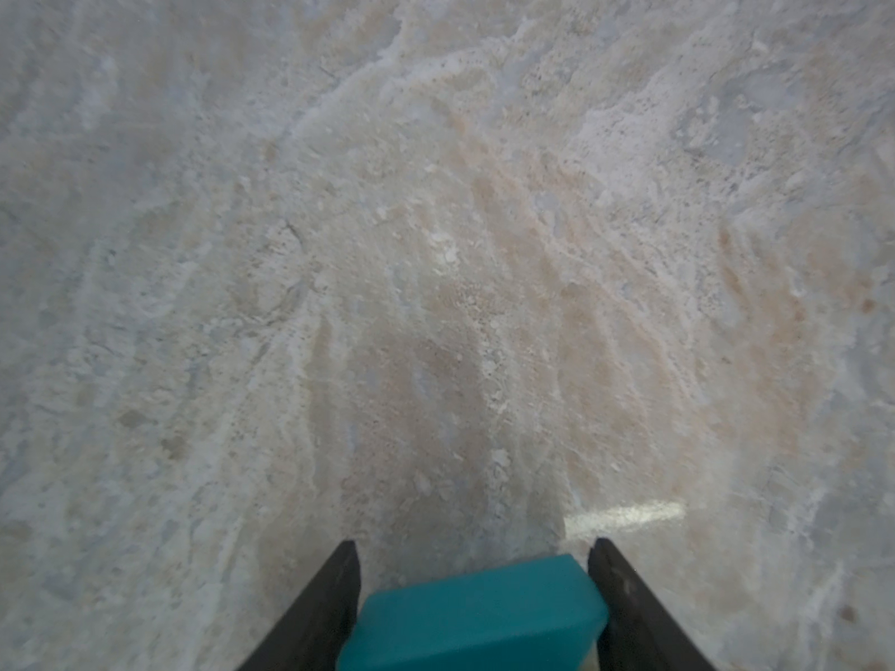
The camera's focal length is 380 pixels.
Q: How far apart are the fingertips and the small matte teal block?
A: The small matte teal block is located 0.018 metres from the end effector's fingertips.
